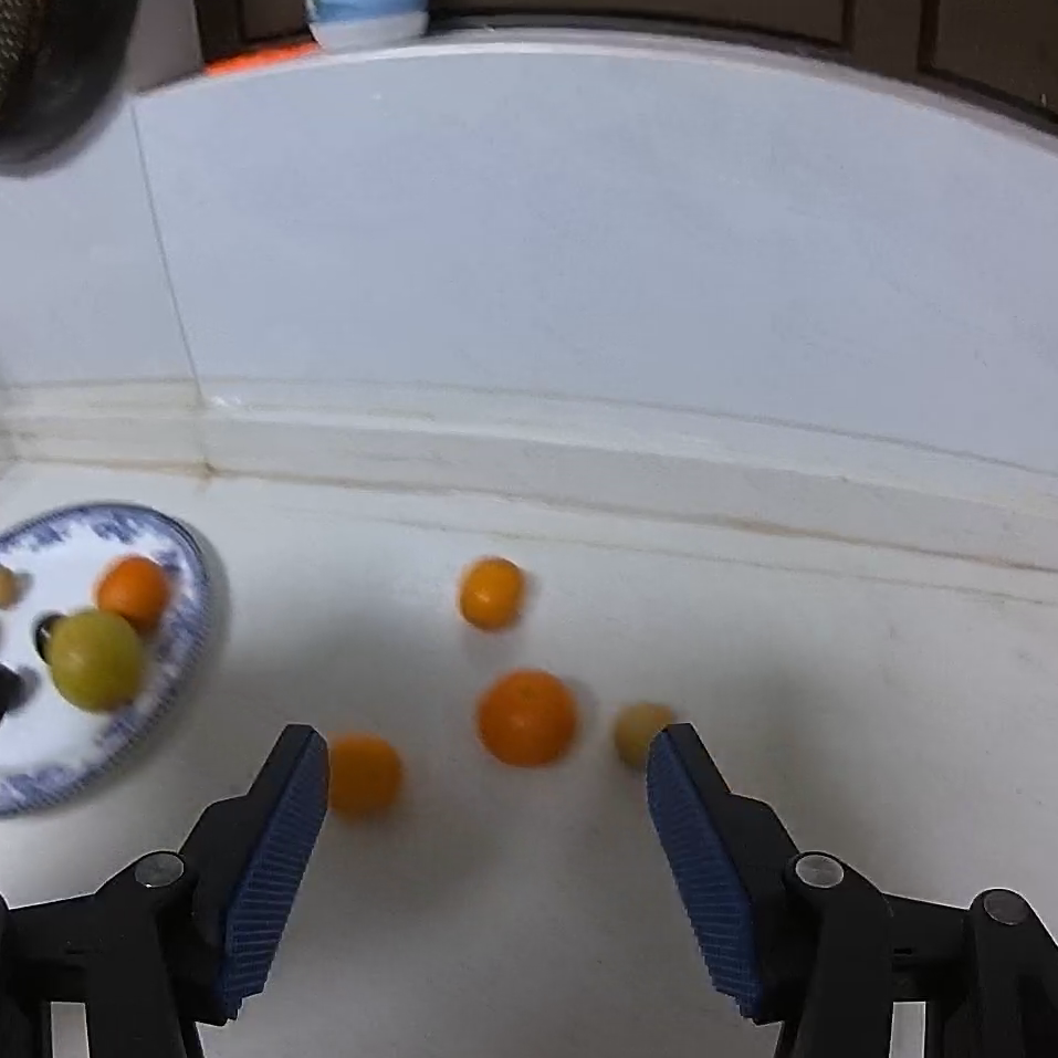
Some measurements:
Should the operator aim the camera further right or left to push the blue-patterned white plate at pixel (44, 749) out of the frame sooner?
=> right
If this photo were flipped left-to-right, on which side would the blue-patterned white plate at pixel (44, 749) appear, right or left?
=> right
